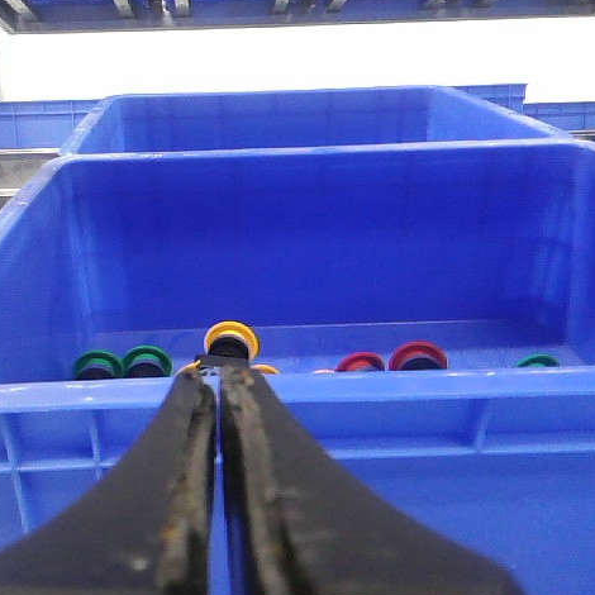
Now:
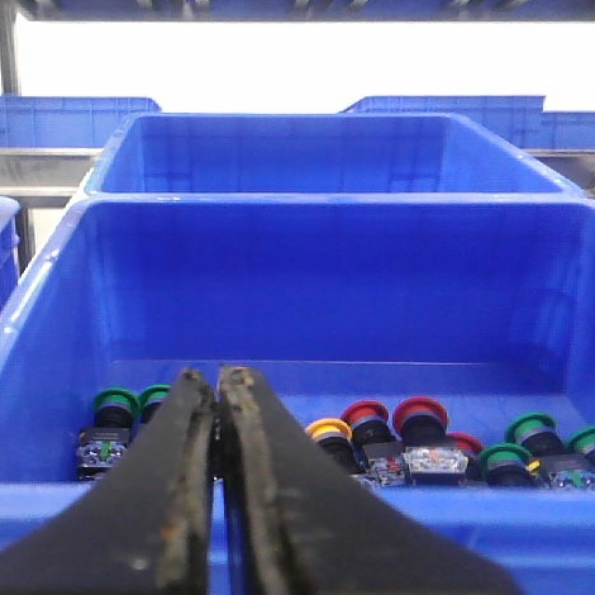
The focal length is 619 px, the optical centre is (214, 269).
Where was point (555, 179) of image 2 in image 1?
[542, 128]
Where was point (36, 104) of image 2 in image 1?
[16, 109]
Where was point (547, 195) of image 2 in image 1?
[536, 139]
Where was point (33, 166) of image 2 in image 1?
[14, 166]
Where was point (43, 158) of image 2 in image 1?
[24, 157]
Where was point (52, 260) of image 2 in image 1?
[23, 205]
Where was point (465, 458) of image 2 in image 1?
hidden
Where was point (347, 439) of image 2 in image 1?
hidden
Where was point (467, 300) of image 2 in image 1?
[460, 253]
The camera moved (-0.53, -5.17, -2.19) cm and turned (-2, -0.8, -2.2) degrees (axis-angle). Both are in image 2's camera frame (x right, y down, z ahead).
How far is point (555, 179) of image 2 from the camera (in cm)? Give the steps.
In image 1: (542, 128)
Lens distortion: small
Without the rotation = (542, 128) rotated by (2, 0.8, 2.2) degrees = (562, 117)
Disparity in y = 117 − 179 = -62 px
Pixels from centre = 117 − 269 = -152 px
Depth = (focal length × move down − pixels from centre × move ahead) ÷ disparity = (619 × (-5.17) − (-152) × (-2.19)) ÷ (-62) = (-3200.23 − 332.88) ÷ (-62) = -3533.11 ÷ (-62) = 57.0 cm
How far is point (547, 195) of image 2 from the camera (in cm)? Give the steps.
In image 1: (536, 139)
Lens distortion: small
Without the rotation = (536, 139) rotated by (2, 0.8, 2.2) degrees = (555, 128)
Disparity in y = 128 − 195 = -67 px
Pixels from centre = 128 − 269 = -141 px
Depth = (focal length × move down − pixels from centre × move ahead) ÷ disparity = (619 × (-5.17) − (-141) × (-2.19)) ÷ (-67) = (-3200.23 − 308.79) ÷ (-67) = -3509.02 ÷ (-67) = 52.4 cm
